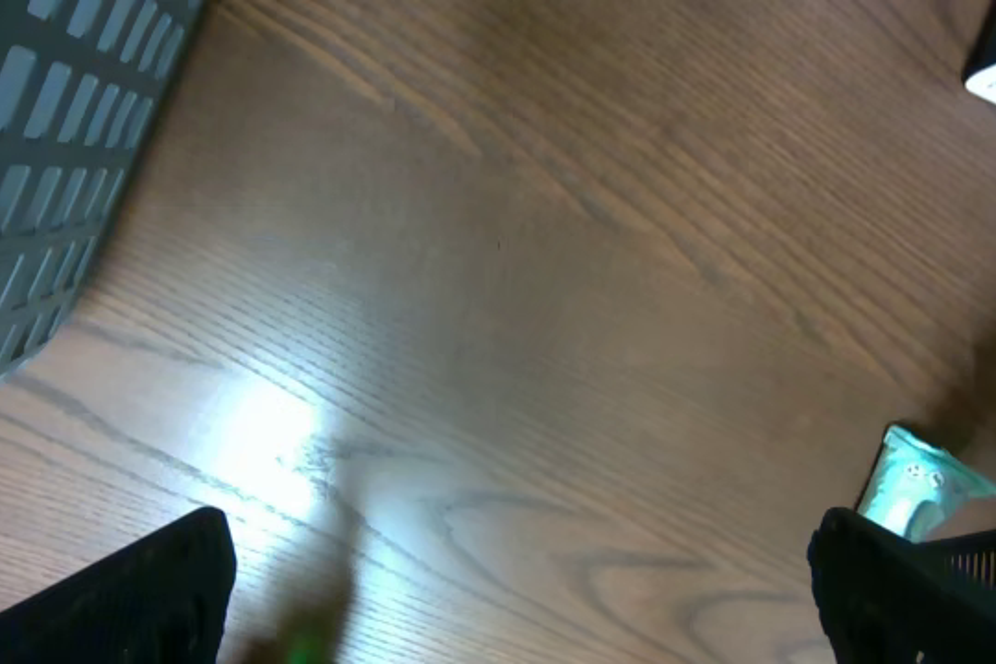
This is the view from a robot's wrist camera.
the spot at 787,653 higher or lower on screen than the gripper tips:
lower
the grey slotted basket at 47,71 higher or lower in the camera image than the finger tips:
higher
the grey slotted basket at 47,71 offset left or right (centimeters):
left 15.1
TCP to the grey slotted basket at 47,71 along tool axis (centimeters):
13.8
